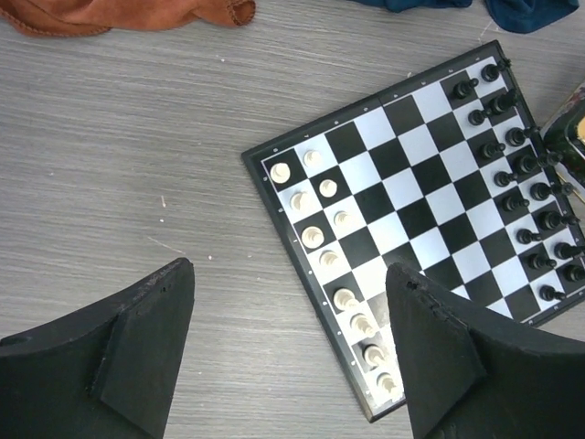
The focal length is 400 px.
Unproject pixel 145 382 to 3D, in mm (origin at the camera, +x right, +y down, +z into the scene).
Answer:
(-38, 42, 102)

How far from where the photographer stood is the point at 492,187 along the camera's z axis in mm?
389

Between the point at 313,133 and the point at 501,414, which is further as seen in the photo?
the point at 313,133

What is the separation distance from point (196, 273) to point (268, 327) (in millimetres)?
85

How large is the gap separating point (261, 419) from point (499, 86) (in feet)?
1.317

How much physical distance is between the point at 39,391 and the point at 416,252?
1.164ft

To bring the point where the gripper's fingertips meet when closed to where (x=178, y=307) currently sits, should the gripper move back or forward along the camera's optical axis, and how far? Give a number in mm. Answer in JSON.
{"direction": "back", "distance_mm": 19}

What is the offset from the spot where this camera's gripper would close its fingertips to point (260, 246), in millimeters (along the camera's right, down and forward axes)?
(-28, 7, 227)

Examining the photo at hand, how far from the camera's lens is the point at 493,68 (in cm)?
38.1

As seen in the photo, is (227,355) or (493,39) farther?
(493,39)

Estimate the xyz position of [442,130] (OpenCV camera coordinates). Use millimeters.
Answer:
(147, -87, 384)

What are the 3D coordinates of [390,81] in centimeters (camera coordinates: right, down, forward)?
(9.9, -13.8, 39.6)

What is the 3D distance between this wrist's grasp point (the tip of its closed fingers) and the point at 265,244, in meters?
0.229

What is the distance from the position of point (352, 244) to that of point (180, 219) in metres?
0.162

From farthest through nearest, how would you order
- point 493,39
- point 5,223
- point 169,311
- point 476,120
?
point 493,39
point 476,120
point 5,223
point 169,311

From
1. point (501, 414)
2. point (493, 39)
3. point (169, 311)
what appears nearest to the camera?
point (501, 414)

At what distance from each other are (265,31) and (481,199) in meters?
0.267

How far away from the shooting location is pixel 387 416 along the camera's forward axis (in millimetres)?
389

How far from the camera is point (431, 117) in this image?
0.383 meters

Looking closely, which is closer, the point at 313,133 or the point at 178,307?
the point at 178,307

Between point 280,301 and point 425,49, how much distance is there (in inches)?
11.49

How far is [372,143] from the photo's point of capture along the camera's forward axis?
0.375m

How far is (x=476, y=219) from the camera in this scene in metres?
0.386

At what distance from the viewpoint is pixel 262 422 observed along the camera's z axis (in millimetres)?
374

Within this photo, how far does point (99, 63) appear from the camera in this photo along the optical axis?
36.1 centimetres

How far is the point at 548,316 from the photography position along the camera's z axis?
0.395 m

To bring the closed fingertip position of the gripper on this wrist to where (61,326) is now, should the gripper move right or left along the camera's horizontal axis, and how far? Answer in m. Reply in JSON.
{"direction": "left", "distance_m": 0.048}
